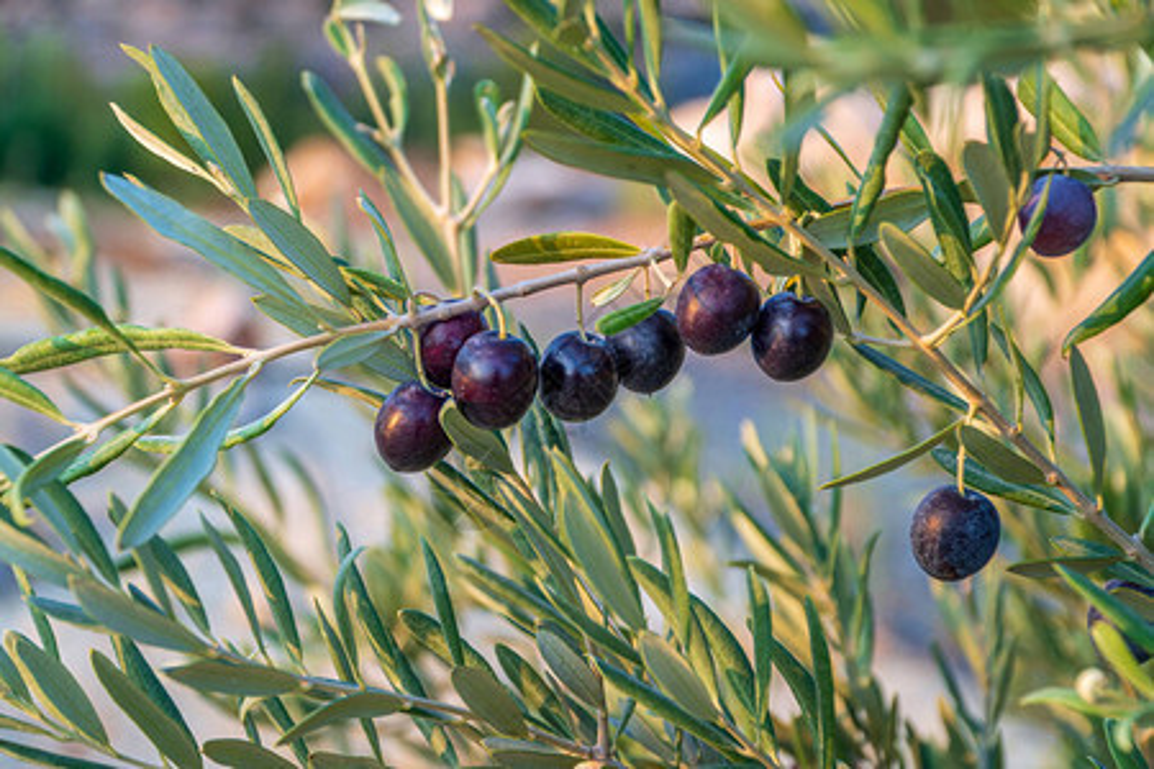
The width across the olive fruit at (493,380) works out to 1.5 centimetres.
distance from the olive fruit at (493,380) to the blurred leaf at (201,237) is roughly 6.2 centimetres
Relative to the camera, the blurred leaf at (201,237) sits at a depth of 37.2 centimetres.
